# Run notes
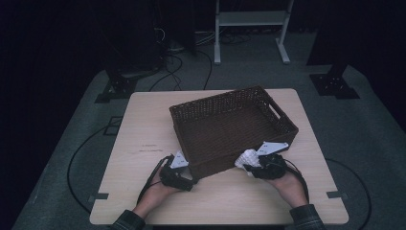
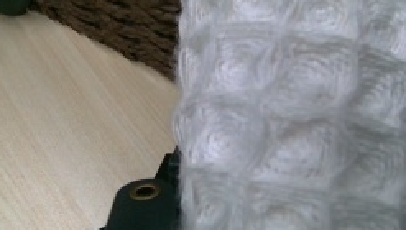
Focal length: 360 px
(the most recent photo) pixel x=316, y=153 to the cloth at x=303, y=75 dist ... 0.014 m
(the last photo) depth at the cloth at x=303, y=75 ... 0.062 m
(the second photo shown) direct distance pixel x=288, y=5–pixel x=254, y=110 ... 0.021 m
